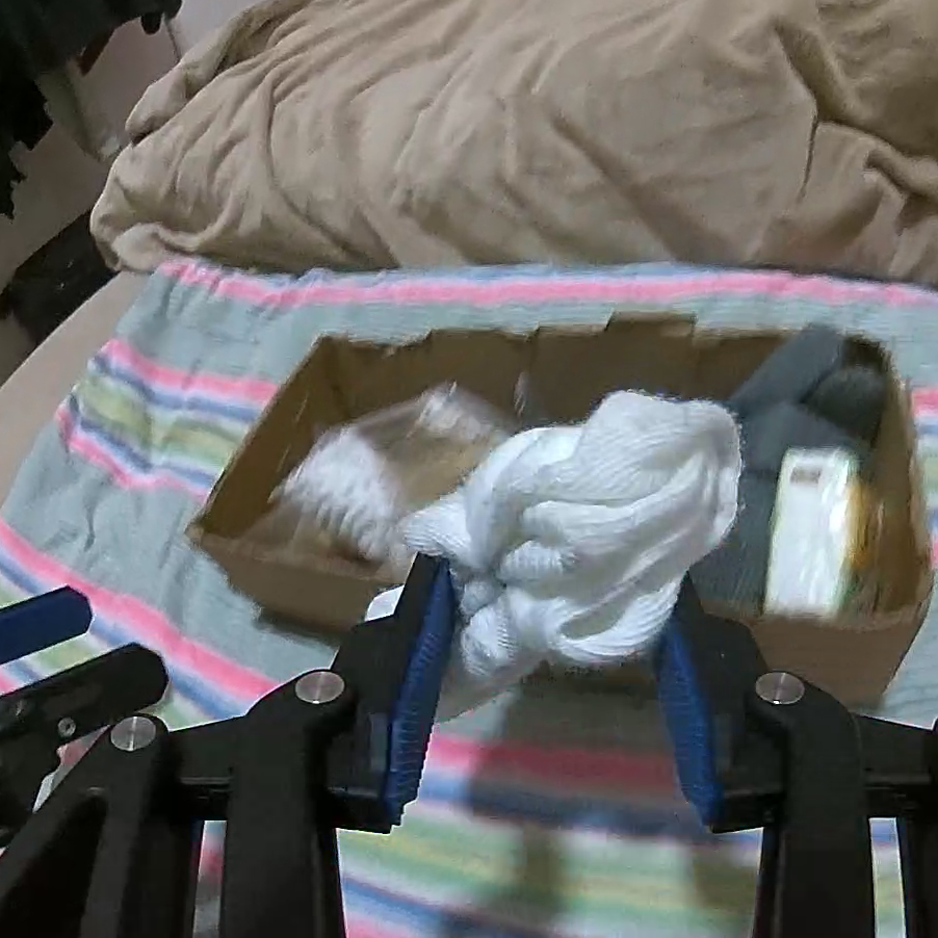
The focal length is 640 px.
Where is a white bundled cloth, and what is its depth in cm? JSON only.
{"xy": [570, 537], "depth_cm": 10.3}
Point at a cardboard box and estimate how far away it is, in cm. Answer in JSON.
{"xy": [570, 368], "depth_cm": 26.8}
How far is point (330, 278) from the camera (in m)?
0.43
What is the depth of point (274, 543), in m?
0.23
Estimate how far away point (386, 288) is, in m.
0.41
